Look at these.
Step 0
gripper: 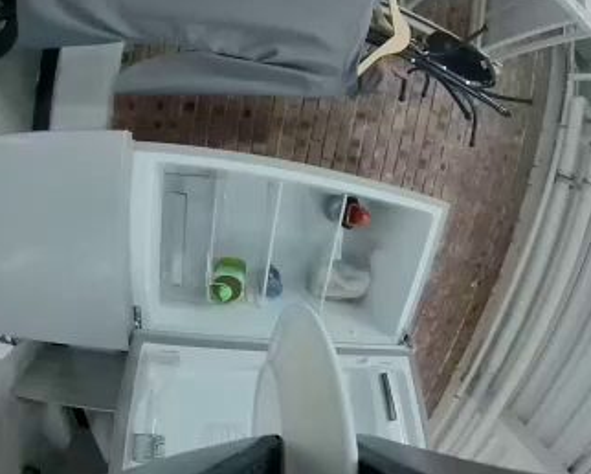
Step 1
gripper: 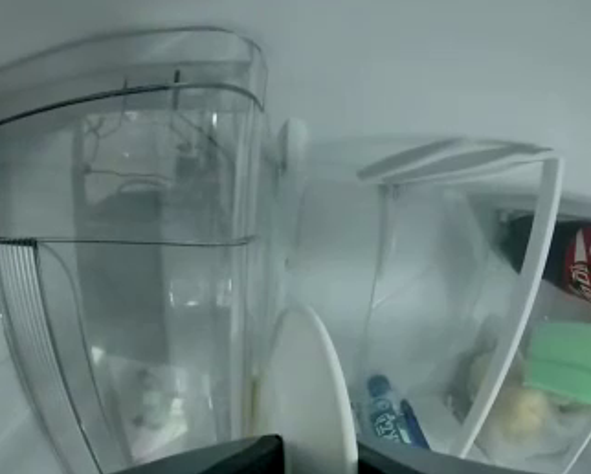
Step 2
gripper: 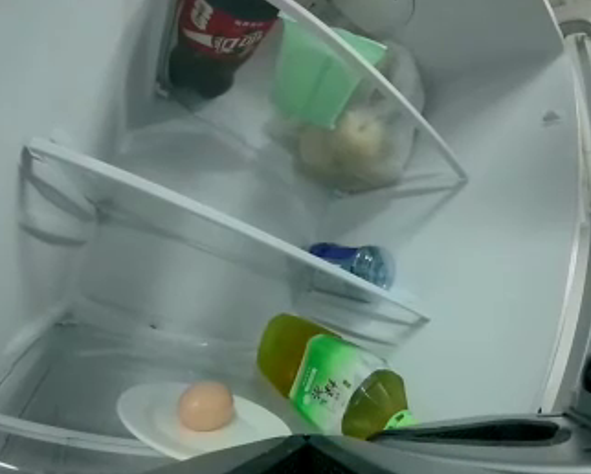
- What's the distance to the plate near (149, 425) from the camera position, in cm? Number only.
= 16.1
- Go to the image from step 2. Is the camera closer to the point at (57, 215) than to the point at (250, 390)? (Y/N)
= Y
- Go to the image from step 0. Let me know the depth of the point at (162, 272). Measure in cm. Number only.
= 75.4
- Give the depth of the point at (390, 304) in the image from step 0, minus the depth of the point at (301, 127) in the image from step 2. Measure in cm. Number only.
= 38.5
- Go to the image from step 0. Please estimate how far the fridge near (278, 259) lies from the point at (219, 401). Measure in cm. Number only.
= 65.5
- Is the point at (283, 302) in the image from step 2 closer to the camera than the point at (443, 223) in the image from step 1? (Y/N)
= N
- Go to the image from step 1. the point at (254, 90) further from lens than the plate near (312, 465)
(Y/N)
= Y
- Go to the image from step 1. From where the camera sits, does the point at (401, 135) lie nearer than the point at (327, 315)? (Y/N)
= Y
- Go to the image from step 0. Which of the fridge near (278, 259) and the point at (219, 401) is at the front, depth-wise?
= point at (219, 401)
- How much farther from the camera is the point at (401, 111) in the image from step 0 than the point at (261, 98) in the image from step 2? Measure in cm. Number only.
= 72.5
